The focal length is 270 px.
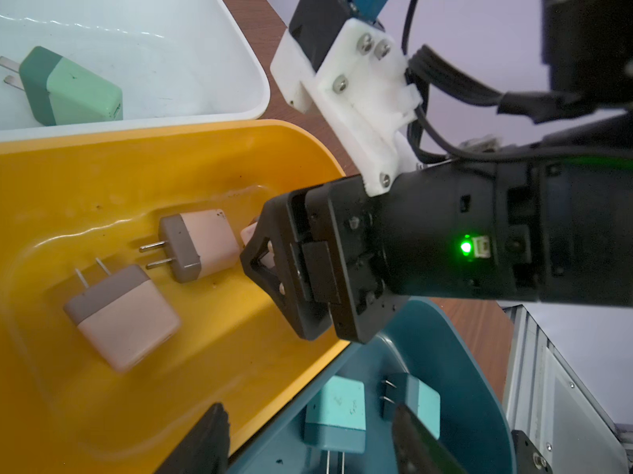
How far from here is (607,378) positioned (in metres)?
0.438

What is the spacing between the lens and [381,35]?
11.3cm

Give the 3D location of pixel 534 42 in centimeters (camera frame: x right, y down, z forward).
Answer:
(23.6, -19.7, 31.6)

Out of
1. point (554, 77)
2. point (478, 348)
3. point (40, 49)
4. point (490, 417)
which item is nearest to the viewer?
point (554, 77)

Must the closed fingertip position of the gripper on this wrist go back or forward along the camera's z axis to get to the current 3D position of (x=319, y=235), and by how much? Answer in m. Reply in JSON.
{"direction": "forward", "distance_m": 0.020}

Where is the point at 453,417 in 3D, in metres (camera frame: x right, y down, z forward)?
(0.129, 0.159, 0.245)

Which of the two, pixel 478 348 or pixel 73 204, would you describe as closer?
pixel 73 204

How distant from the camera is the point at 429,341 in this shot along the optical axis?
0.796 ft

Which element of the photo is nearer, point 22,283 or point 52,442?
point 52,442

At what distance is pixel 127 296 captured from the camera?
14.3cm

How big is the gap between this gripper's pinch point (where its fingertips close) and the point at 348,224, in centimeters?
6.7

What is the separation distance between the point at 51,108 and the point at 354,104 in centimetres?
19.0

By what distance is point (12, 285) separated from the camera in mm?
137

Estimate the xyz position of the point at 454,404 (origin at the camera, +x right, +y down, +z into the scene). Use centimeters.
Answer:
(12.9, 14.7, 24.3)

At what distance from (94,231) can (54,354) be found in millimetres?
72

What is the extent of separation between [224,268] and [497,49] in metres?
0.383

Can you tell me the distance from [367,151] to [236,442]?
0.442 ft

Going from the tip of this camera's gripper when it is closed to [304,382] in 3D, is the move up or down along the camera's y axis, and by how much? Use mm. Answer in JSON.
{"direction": "down", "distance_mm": 19}

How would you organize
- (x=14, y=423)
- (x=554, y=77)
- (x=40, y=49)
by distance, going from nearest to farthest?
(x=554, y=77)
(x=14, y=423)
(x=40, y=49)

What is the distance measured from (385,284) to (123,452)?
166mm

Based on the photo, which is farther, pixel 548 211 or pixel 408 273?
pixel 408 273

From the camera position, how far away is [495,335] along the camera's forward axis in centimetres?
38.4

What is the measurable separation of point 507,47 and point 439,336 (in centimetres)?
31.9

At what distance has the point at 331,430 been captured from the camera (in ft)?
0.573

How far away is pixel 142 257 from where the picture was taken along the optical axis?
180 millimetres

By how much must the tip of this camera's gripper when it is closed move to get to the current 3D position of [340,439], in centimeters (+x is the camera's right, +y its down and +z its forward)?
(2.0, 7.4, 8.5)

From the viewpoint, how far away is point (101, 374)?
0.143 metres
